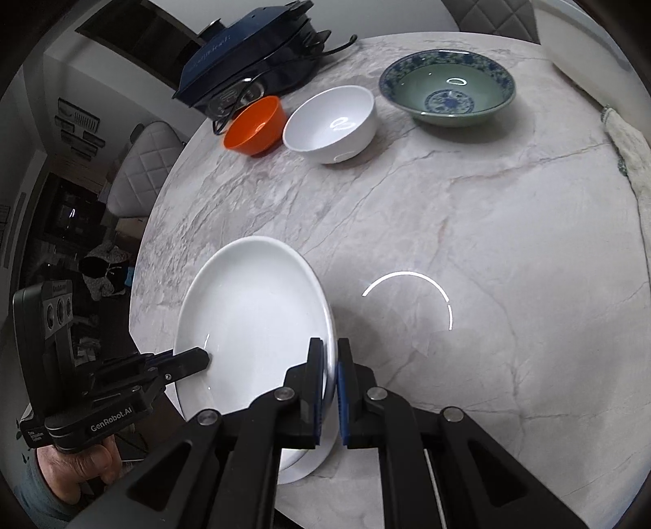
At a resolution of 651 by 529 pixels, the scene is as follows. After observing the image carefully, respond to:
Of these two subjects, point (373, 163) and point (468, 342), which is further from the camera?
point (373, 163)

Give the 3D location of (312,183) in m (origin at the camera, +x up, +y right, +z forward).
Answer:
(0.115, -0.017, 0.271)

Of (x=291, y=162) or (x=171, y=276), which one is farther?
(x=171, y=276)

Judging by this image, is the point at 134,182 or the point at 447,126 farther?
the point at 134,182

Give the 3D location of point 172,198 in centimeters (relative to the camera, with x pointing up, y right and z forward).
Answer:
(19.9, -36.3, 48.5)

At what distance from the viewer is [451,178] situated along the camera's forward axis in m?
0.194

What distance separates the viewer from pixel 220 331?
18.2 cm

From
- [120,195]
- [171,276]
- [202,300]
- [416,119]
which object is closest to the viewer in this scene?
[202,300]

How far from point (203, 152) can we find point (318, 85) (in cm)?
30.5

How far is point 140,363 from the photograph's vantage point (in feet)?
0.527

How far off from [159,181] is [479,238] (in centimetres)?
116.1

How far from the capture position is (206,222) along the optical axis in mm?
365

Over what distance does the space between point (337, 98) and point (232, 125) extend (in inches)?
7.75

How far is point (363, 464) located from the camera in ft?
0.565

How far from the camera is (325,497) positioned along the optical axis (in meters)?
0.176

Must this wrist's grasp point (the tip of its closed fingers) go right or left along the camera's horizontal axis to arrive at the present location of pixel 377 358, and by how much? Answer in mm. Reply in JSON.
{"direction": "right", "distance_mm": 40}

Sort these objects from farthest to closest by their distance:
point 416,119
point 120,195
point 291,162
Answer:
point 120,195
point 291,162
point 416,119

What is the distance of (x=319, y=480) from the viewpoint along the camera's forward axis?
184mm

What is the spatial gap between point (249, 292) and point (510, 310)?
0.193 meters

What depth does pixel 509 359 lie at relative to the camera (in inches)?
5.58

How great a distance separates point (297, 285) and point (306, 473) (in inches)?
6.00

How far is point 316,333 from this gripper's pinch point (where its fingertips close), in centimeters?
1.2

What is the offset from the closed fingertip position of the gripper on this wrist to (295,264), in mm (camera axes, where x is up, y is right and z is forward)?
(47, -18, 5)

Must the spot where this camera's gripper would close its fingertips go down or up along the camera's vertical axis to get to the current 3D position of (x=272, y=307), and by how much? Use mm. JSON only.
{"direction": "up", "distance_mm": 21}

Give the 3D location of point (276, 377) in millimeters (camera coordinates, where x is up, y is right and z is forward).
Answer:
(-60, -32, 150)

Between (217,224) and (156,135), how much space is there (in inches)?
34.69

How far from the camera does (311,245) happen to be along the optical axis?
25.0 centimetres
